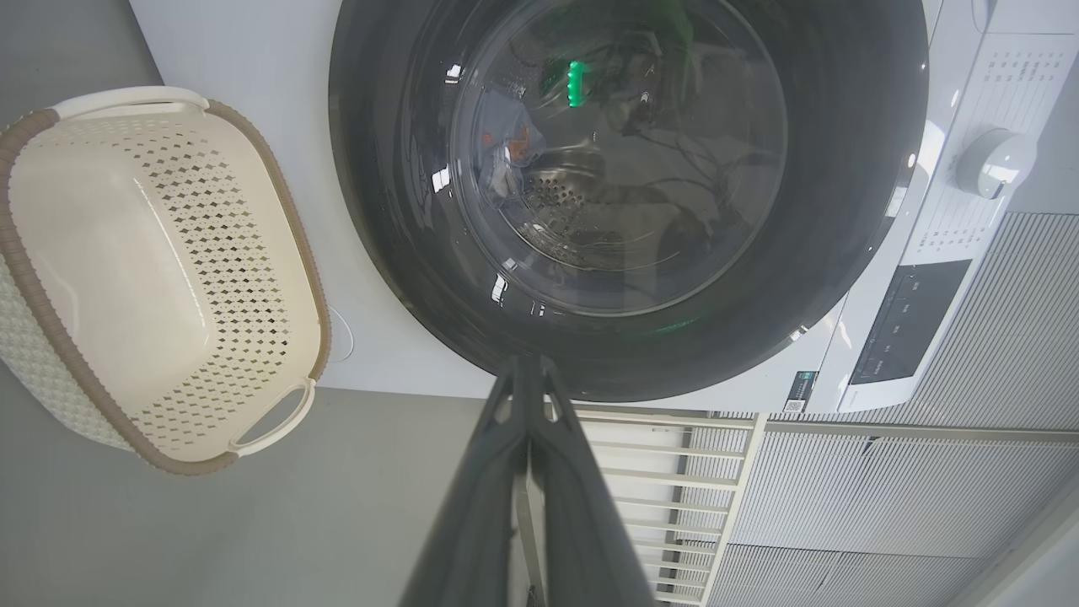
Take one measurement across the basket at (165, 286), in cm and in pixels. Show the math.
Physical size ≈ 28.1 cm
Opposite edges: (165, 87), (165, 470)
Size in pixels = 470 − 87 = 383 px
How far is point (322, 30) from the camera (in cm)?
33.4
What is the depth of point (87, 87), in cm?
33.6
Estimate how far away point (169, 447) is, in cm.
33.4
